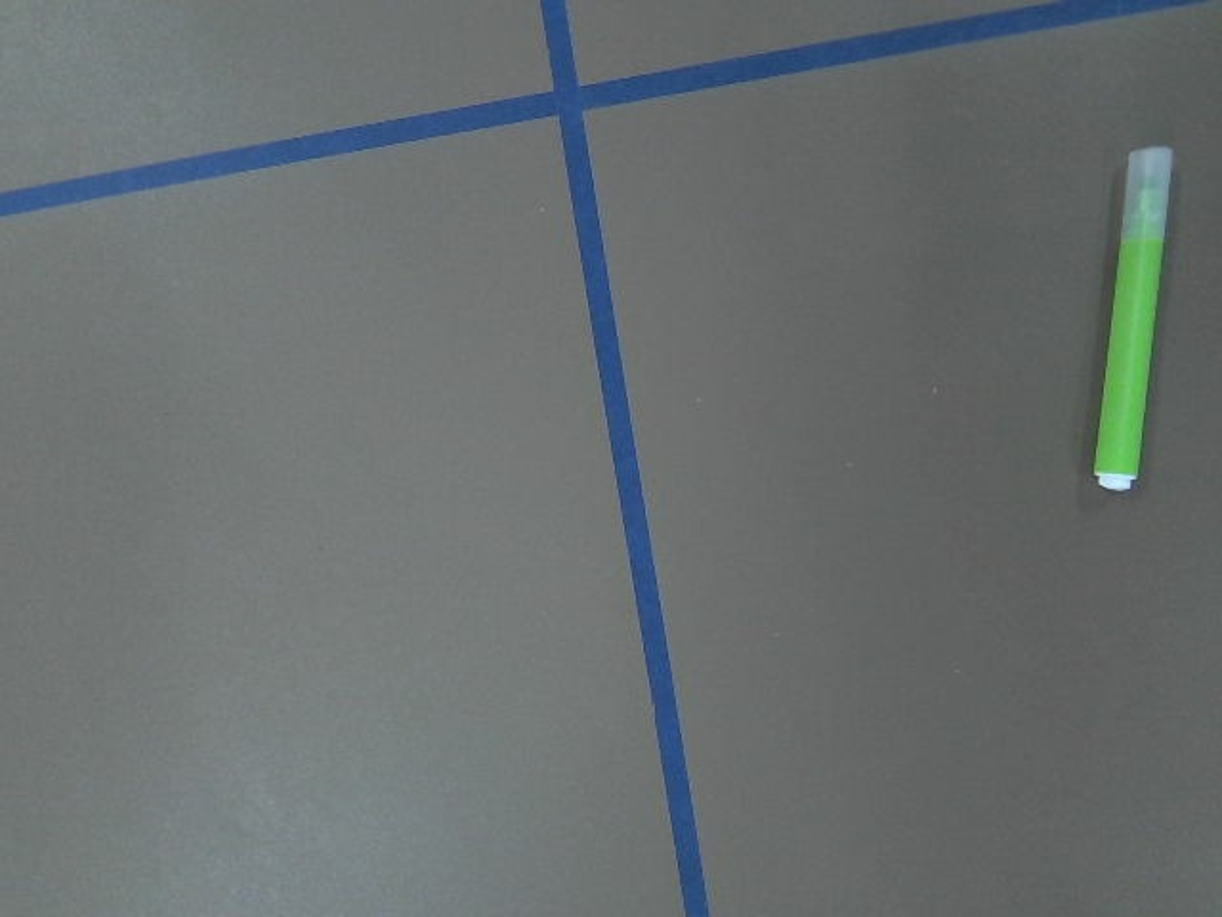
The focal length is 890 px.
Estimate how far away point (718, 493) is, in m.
0.373
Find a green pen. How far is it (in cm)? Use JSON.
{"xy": [1135, 342], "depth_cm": 34.9}
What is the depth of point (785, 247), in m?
0.366
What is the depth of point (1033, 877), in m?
0.377
